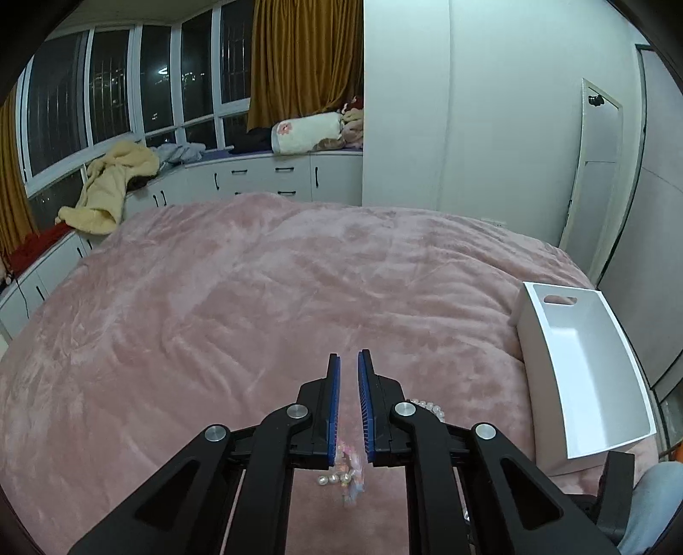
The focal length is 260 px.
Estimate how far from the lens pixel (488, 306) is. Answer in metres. 0.439
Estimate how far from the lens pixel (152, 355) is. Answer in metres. 0.322
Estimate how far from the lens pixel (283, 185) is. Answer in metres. 1.607
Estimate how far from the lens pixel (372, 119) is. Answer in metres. 0.990
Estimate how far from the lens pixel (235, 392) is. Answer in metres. 0.307
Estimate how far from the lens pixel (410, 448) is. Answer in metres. 0.064
